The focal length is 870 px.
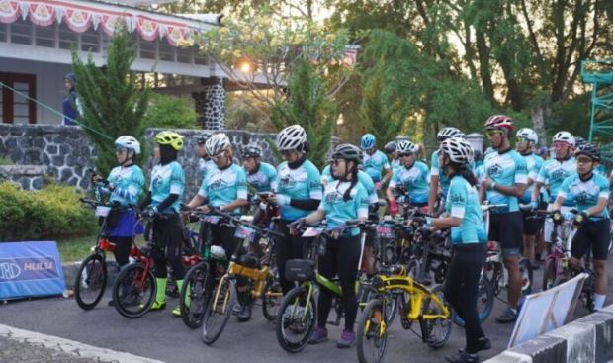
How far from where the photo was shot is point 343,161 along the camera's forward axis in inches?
307

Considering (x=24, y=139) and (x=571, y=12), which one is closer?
(x=24, y=139)

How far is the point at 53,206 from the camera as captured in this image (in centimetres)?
1262

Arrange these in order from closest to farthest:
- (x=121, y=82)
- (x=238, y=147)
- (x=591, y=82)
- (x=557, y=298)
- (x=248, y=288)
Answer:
(x=557, y=298), (x=248, y=288), (x=121, y=82), (x=238, y=147), (x=591, y=82)

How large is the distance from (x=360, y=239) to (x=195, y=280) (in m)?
1.68

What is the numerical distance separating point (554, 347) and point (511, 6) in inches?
909

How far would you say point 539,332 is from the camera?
701cm

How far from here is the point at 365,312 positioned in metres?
6.99

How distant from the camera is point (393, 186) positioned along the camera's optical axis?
12281 millimetres

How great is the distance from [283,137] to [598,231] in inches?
143

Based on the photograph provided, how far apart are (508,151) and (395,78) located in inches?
715

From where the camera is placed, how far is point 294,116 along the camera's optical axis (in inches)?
637

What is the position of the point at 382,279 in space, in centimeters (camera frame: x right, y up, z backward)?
(63, -83, -736)

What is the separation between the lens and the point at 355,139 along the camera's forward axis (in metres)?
34.3

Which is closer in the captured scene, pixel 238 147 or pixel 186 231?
pixel 186 231

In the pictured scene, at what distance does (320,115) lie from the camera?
1694 cm

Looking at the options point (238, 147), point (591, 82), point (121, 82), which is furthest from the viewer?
point (591, 82)

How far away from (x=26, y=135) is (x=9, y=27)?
4044 millimetres

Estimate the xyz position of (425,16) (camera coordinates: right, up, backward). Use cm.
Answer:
(417, 582, -3053)

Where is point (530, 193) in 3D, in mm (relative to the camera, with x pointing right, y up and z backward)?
(3034, -161, -11781)

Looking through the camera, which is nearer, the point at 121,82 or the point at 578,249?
the point at 578,249

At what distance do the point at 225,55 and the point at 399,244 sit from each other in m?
13.6

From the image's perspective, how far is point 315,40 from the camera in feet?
77.9
